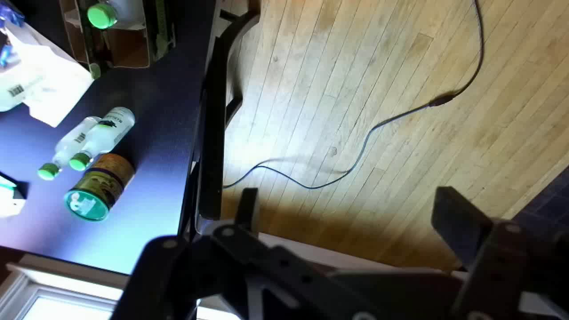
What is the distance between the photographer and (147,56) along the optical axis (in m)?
0.49

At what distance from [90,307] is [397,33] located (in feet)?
5.87

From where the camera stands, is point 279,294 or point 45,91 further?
point 45,91

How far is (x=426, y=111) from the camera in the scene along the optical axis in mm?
1477

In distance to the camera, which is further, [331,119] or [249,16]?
[331,119]

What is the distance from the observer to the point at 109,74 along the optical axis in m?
0.61

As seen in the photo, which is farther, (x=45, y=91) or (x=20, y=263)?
(x=20, y=263)

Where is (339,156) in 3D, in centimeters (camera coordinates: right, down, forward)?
(26.9, -2.7, 165.5)

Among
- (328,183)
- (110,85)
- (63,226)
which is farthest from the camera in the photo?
(328,183)

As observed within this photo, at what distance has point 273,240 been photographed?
2.03 m

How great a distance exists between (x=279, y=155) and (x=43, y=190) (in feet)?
3.40

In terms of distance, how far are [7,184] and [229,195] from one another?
1139mm

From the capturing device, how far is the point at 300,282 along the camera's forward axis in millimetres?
84

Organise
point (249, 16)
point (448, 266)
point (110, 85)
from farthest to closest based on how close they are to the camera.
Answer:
1. point (448, 266)
2. point (249, 16)
3. point (110, 85)

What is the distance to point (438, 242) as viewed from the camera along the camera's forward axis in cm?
201.5

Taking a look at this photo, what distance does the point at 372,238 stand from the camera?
79.55 inches

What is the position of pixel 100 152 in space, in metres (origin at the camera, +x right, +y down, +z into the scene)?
(-0.328, -0.016, 0.573)

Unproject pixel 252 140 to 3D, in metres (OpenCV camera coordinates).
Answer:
(-0.171, -0.108, 1.620)

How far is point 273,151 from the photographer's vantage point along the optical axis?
165.4 cm

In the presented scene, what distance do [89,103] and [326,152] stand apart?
1.16 m

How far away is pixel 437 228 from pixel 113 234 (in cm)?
93.6

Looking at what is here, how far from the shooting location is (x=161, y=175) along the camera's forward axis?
0.76 metres

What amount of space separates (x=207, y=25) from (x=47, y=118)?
399mm
